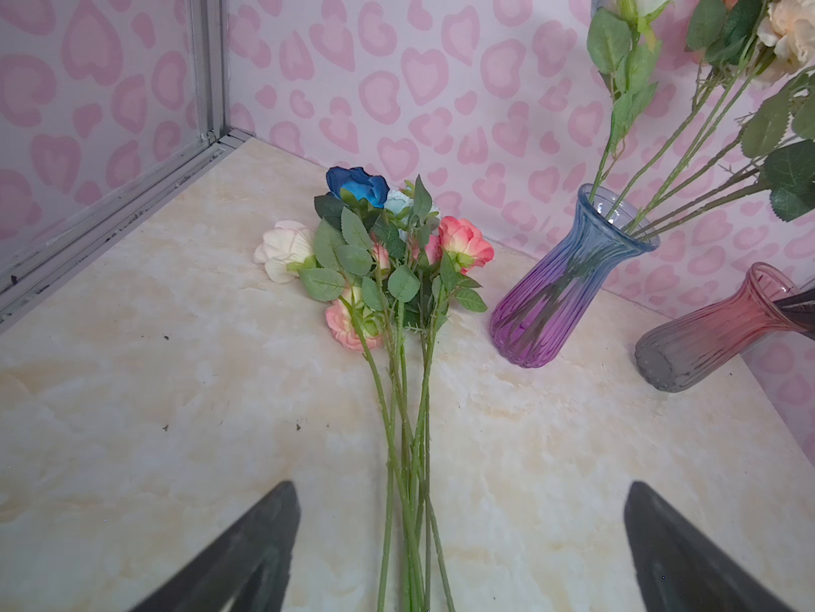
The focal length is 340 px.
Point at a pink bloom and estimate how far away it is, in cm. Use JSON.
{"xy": [462, 240], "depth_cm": 47.4}
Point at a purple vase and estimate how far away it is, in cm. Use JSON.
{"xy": [537, 315], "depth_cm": 42.8}
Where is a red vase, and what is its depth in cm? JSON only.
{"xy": [686, 347], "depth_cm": 52.9}
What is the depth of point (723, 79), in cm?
36.2
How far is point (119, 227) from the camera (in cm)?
39.1
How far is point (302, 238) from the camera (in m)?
0.388
